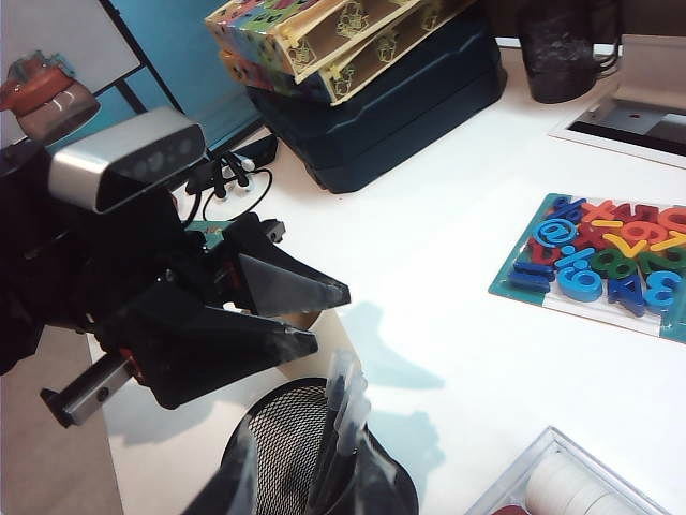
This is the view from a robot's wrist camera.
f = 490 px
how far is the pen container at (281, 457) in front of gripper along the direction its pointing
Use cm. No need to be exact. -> 13 centimetres
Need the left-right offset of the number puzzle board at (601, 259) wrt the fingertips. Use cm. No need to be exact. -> 20 centimetres to the right
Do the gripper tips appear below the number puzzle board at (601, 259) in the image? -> yes
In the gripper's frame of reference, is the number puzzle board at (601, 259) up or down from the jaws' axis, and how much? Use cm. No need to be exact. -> 12 centimetres down
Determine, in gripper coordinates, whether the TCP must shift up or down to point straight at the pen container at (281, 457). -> down
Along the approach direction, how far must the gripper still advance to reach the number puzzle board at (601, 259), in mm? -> 264 millimetres
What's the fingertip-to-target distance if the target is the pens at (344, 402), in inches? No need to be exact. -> 6 inches
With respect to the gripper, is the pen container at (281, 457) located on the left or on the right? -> left
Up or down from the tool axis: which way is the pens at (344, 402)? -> down
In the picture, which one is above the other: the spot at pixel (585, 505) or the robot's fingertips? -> the robot's fingertips
